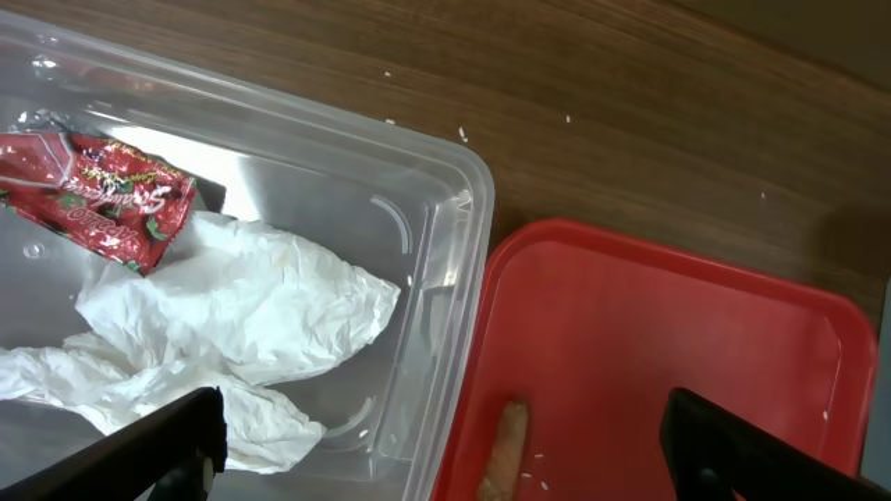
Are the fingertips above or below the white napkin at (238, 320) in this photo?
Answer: Below
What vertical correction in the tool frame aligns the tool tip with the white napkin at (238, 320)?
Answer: Down by 62 millimeters
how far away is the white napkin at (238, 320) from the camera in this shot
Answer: Around 233 millimeters
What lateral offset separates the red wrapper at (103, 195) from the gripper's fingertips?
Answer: Left by 179 millimeters
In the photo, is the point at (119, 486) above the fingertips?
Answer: No
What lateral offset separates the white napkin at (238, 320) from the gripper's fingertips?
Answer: Left by 107 millimeters
